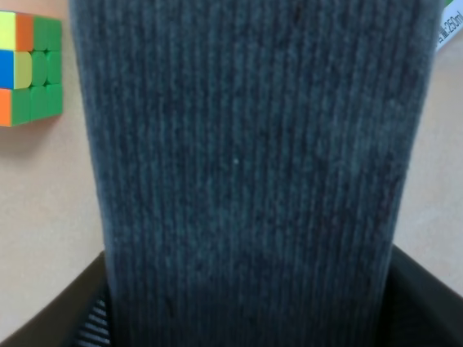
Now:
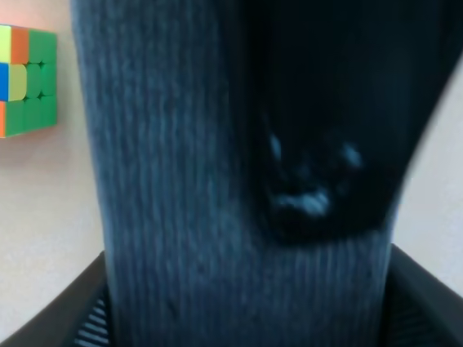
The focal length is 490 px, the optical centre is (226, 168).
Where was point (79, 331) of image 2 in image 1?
on the gripper
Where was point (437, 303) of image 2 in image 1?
on the gripper
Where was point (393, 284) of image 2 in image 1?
on the gripper
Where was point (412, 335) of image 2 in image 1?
on the gripper
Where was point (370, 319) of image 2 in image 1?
on the gripper
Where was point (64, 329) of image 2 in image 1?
on the gripper
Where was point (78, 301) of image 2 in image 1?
on the gripper
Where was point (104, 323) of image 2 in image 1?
on the gripper
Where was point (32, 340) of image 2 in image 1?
on the gripper
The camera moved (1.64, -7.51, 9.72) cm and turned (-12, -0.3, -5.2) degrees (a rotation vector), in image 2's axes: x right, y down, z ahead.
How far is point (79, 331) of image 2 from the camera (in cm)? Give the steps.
Match in image 1: it moves with the camera, so can't triangulate
Depth ≈ 8.4 cm
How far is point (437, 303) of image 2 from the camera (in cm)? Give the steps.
Match in image 1: it moves with the camera, so can't triangulate
Depth ≈ 8.8 cm
